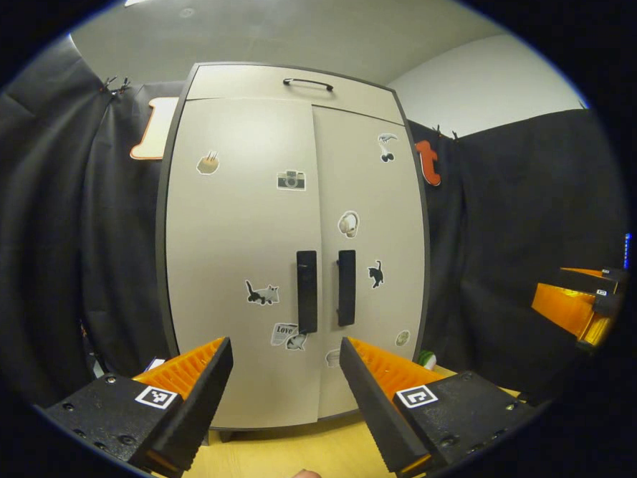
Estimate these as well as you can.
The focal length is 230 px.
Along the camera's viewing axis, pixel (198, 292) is 29.6 cm out.
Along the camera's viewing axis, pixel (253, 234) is 32.8 cm out.
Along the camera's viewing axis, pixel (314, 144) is 37.2 cm out.
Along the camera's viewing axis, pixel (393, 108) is 46.8 cm out.
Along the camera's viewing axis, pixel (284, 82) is 38.7 cm out.
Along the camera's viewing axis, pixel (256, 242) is 32.9 cm out.
